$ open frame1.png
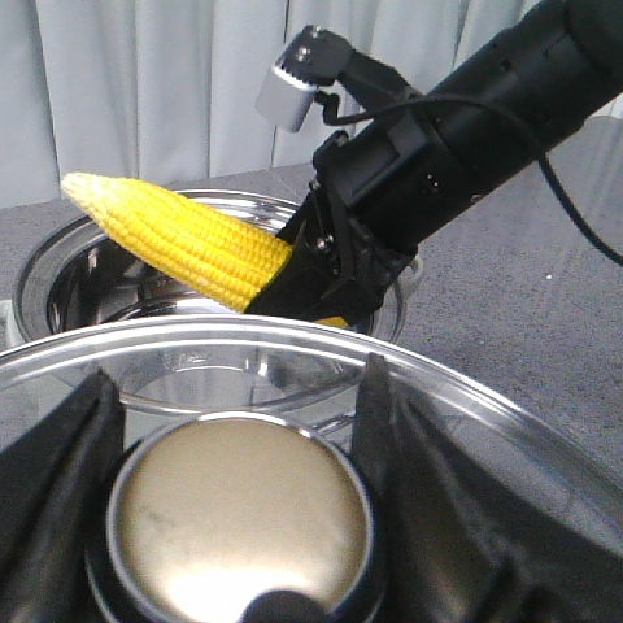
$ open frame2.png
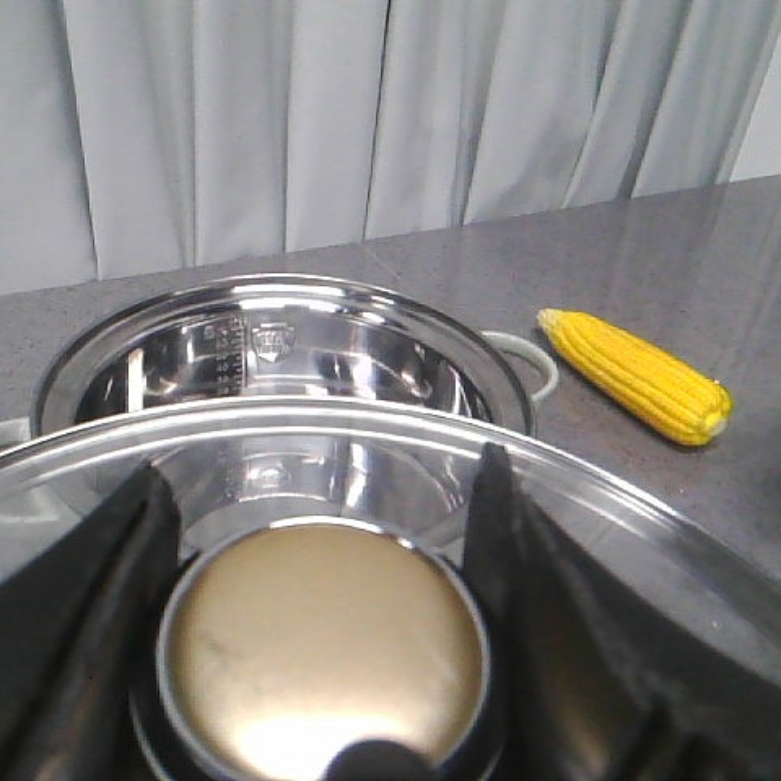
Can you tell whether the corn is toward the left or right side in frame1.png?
left

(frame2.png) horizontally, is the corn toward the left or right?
right

